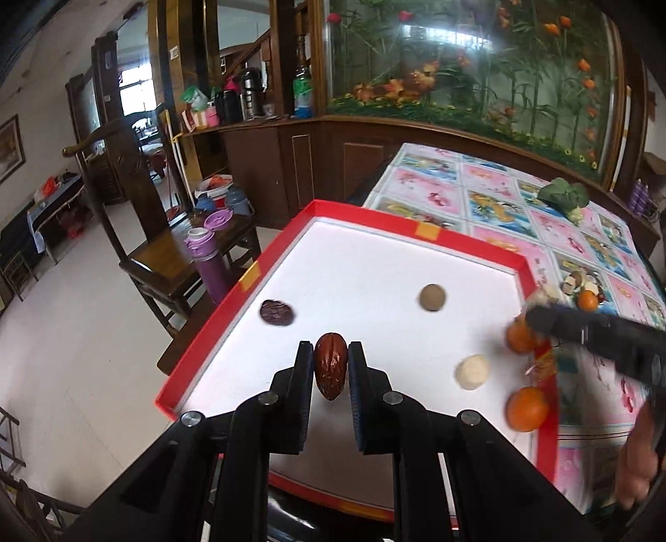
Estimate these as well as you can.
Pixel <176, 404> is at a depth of one hundred thirty-five millimetres.
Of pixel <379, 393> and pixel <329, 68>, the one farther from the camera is pixel <329, 68>.
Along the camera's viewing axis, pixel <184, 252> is seven hundred thirty-seven millimetres out.
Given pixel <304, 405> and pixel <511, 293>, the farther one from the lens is pixel <511, 293>.
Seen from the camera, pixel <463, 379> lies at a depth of one hundred fifty-three millimetres.
